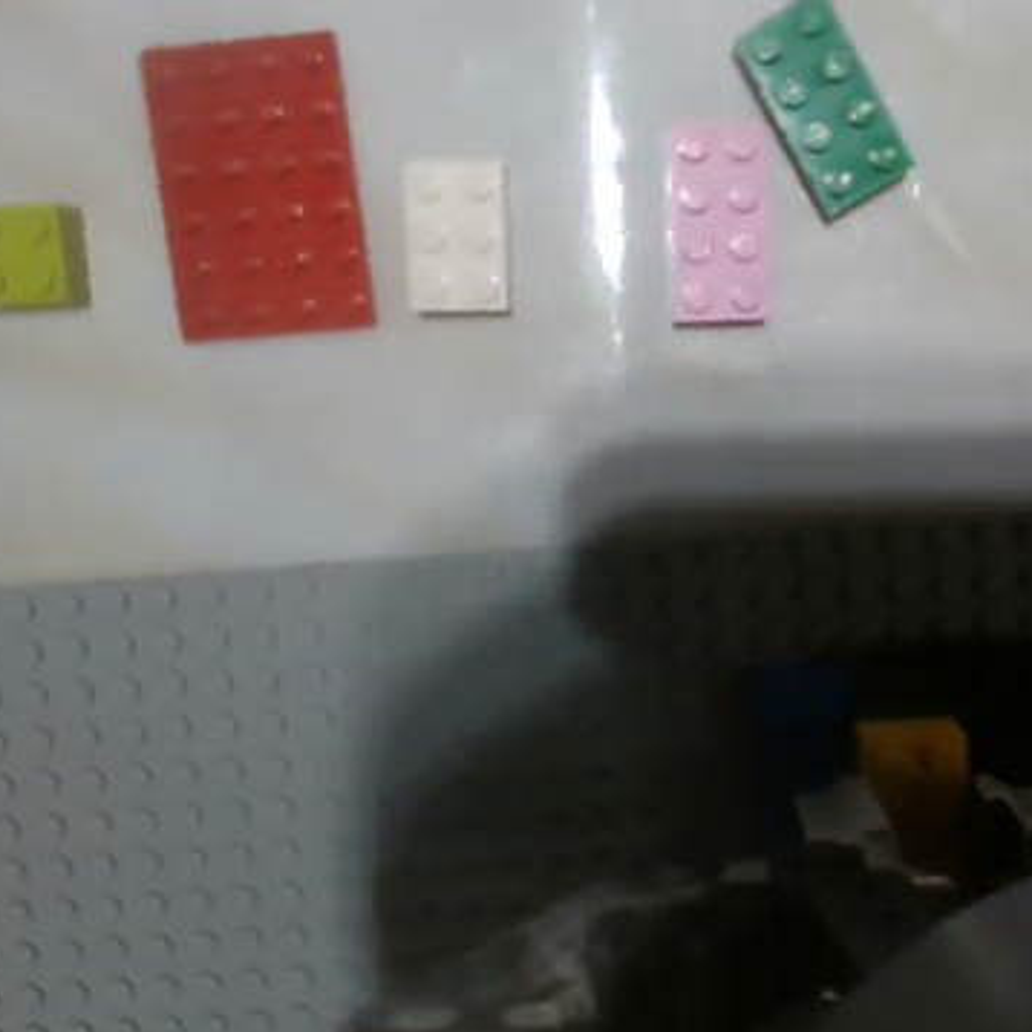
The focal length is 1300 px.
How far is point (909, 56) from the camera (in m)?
0.218
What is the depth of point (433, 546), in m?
0.226
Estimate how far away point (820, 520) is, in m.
0.228
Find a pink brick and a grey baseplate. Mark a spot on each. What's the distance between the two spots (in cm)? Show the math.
Pink brick: at (719, 148), depth ≈ 21.4 cm
Grey baseplate: at (148, 805), depth ≈ 23.0 cm
Gap in the image plane ≈ 14.9 cm
Depth gap = 23.0 − 21.4 = 1.6 cm
Straight-line distance = √(gap in the image plane² + depth gap²) = √(14.9² + 1.6²) = 15.0 cm
